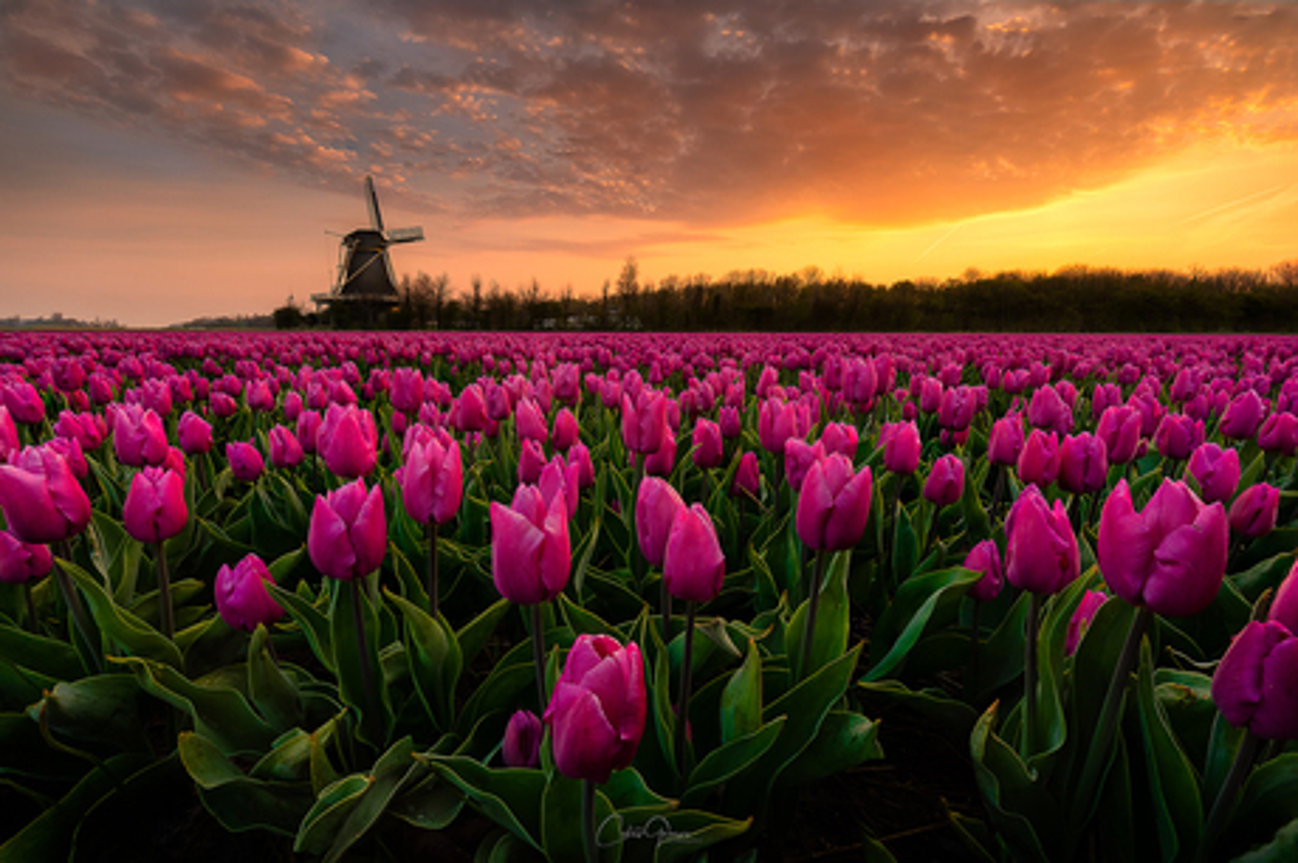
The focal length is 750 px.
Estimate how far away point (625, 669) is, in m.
0.325
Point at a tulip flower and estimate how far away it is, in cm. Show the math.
Location: (596, 709)
Edge pixels: (588, 779), (608, 638)
Size in pixels = √((608 − 588)² + (779 − 638)²) = 142 px
True size ≈ 6.1 cm
Distance from the camera = focal length × true size / size in pixels = 750 × 6.1 / 142 = 32.2 cm
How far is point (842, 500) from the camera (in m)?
0.464
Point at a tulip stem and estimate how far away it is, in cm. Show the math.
Location: (1110, 720)
Edge pixels: (1079, 830), (1144, 607)
Size in pixels = √((1144 − 1079)² + (830 − 607)²) = 232 px
True size ≈ 12.4 cm
Distance from the camera = focal length × true size / size in pixels = 750 × 12.4 / 232 = 40.1 cm
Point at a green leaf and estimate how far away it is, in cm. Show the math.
Location: (498, 793)
Edge pixels: (416, 754), (540, 819)
Size in pixels = √((540 − 416)² + (819 − 754)²) = 140 px
True size ≈ 7.4 cm
Distance from the camera = focal length × true size / size in pixels = 750 × 7.4 / 140 = 39.6 cm
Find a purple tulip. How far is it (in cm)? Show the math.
Location: (1163, 551)
Edge pixels: (1104, 506), (1217, 590)
Size in pixels = √((1217 − 1104)² + (590 − 506)²) = 141 px
True size ≈ 6.8 cm
Distance from the camera = focal length × true size / size in pixels = 750 × 6.8 / 141 = 36.2 cm
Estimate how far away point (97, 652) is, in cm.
54.1
